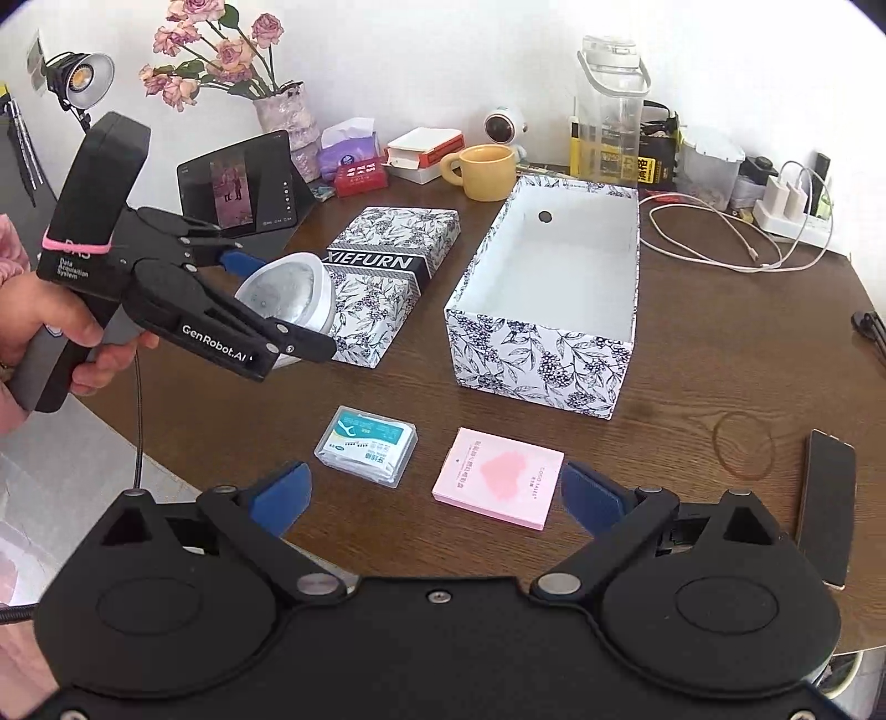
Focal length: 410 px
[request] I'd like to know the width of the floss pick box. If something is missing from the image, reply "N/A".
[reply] 5.8 cm
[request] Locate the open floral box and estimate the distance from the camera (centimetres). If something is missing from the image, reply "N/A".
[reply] (532, 355), 33.5 cm
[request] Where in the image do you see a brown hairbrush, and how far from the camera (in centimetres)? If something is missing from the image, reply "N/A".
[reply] N/A
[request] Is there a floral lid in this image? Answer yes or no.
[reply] yes
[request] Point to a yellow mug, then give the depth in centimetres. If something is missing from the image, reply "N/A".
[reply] (488, 169), 60.9 cm
